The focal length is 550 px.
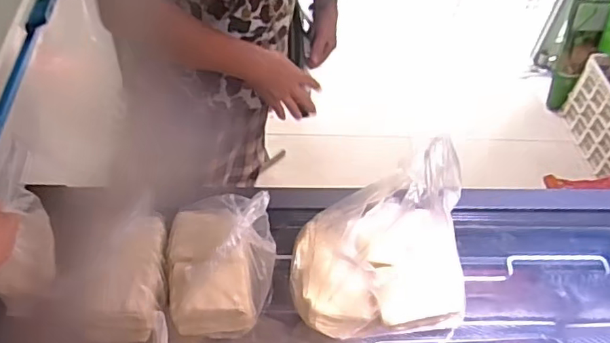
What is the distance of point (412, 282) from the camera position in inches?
28.01

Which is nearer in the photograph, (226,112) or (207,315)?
(207,315)

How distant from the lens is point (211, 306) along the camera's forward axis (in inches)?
25.84

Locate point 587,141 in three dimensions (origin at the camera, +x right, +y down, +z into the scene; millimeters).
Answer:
(1216, -121, 2447)

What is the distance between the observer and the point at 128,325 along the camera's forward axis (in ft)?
2.063

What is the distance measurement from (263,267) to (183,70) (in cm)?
41.1

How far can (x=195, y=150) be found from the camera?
3.296 ft

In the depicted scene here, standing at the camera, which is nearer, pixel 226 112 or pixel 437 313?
pixel 437 313

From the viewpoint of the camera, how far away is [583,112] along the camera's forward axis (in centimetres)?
245.2

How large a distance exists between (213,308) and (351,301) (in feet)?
0.570

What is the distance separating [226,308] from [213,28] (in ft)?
1.496

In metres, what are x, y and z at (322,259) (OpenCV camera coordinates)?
(0.020, 0.110, 0.663)

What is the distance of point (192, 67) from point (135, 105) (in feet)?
0.577

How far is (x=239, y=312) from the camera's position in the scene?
2.192 ft

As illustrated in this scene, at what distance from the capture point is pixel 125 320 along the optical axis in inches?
24.63

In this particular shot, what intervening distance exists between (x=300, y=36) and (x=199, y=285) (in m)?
0.593

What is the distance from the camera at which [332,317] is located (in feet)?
2.186

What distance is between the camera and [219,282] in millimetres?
655

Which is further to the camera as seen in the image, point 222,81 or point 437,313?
point 222,81

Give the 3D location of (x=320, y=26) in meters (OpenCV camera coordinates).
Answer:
(0.028, -0.291, 1.143)

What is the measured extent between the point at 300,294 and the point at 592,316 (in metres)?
0.703
